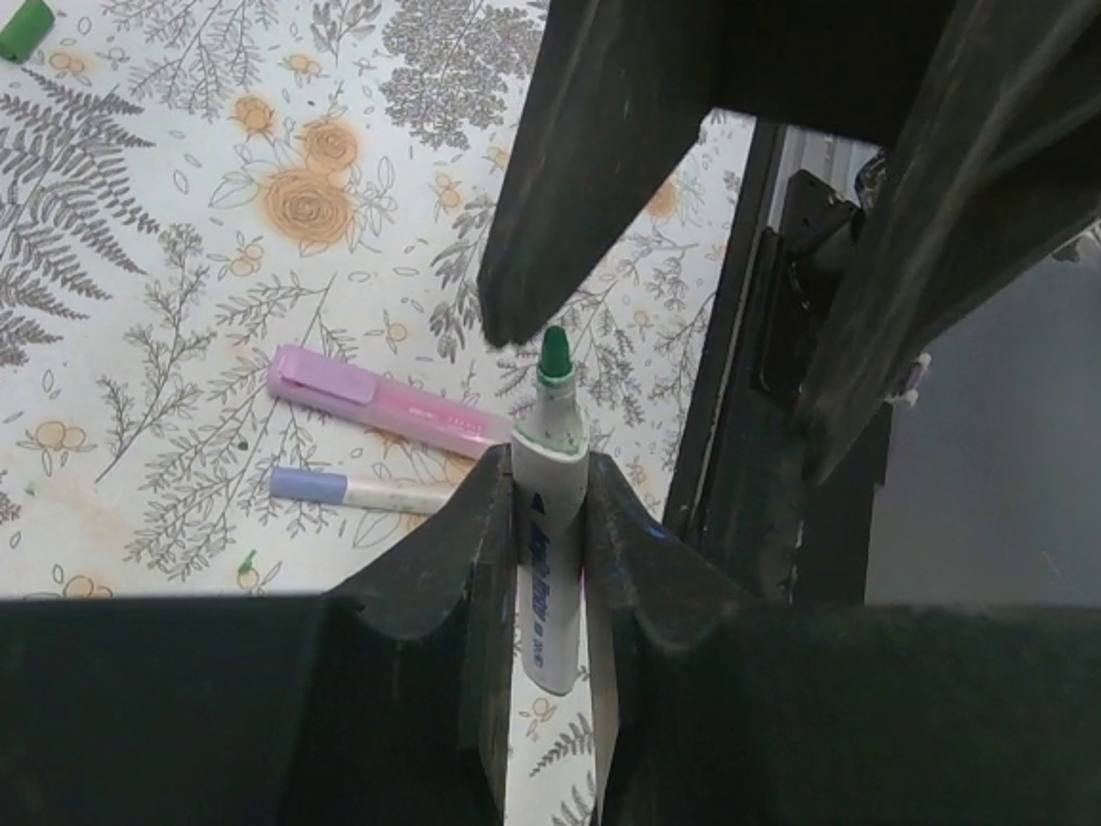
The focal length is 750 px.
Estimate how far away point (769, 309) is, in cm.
48.9
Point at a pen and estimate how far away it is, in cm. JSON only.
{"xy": [294, 483], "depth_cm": 31.3}
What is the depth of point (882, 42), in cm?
12.6
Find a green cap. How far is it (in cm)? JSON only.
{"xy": [20, 39], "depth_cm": 32.8}
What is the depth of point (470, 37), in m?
0.461
